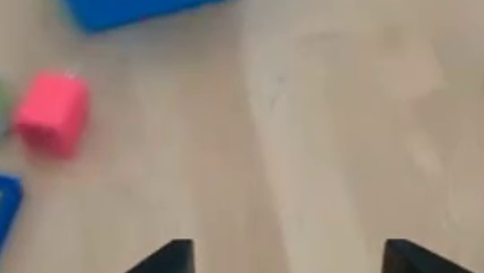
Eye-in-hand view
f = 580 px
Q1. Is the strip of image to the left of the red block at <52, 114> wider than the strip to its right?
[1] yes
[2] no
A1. [2]

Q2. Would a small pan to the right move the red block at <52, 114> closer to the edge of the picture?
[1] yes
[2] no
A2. [1]

